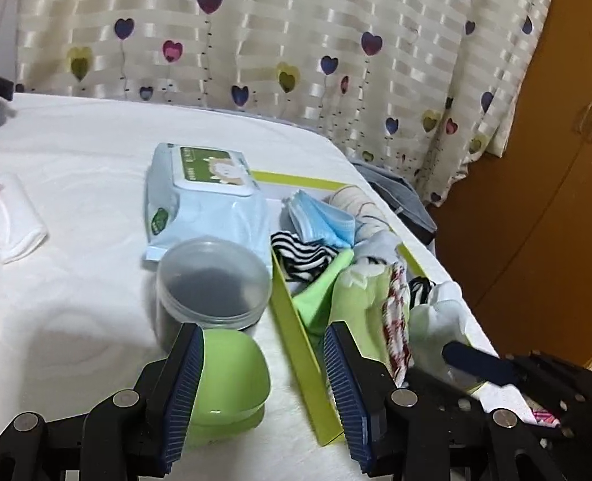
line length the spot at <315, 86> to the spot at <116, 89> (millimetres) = 459
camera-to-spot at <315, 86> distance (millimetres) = 782
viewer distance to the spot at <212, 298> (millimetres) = 189
